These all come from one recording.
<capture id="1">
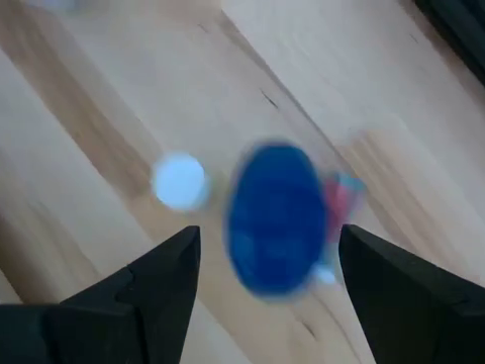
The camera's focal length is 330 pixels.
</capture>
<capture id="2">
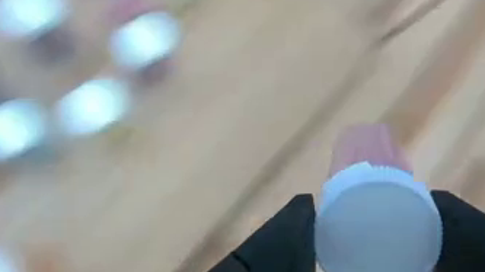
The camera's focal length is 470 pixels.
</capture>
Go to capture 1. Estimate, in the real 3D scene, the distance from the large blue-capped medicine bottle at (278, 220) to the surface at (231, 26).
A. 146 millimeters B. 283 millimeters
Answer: A
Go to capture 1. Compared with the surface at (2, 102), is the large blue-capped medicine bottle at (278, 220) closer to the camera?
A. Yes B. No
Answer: A
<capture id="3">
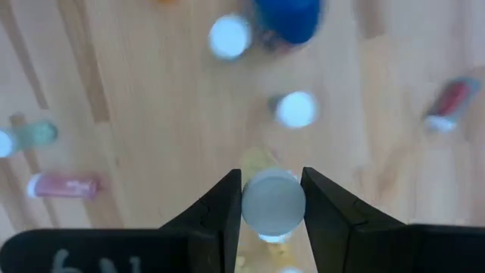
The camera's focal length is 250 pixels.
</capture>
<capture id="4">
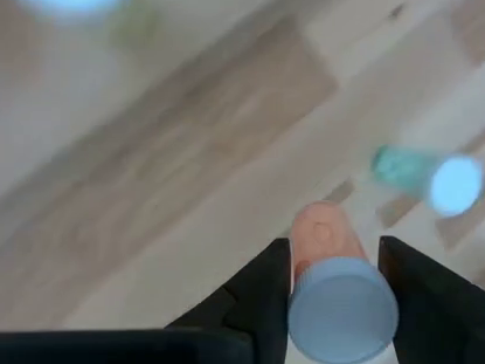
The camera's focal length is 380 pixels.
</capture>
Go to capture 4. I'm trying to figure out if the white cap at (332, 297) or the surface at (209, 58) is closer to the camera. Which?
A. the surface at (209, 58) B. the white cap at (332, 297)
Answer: B
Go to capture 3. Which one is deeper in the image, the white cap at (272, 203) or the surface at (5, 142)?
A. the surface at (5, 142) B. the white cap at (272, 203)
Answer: A
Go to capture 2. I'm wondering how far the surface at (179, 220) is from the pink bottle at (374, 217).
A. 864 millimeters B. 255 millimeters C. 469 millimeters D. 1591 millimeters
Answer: B
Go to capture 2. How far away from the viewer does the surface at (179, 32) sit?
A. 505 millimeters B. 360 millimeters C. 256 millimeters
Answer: B
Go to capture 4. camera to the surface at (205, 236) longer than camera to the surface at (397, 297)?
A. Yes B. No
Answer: A
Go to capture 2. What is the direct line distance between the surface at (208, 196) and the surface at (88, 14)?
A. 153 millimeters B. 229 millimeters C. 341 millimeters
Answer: A
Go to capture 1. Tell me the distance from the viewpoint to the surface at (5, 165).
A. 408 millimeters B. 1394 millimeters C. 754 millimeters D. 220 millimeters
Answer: D
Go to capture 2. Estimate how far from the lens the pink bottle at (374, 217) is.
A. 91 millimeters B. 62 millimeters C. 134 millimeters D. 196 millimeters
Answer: A
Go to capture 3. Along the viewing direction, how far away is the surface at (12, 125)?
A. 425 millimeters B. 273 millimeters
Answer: B
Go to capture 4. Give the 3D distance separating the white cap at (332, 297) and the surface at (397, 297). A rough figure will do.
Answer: 15 millimeters
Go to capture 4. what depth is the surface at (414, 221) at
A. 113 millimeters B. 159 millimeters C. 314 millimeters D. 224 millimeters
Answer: D
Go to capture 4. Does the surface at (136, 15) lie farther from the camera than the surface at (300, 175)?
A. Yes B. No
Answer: B
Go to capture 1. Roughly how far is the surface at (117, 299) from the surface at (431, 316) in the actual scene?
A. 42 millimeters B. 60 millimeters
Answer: B
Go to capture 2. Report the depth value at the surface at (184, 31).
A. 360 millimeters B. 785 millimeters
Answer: A
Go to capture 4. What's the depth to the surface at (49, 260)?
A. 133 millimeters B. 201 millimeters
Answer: B
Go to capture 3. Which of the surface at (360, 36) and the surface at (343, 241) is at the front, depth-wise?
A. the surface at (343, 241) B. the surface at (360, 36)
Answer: A
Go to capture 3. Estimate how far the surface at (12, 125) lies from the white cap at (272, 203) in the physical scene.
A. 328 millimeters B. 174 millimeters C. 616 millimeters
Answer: A
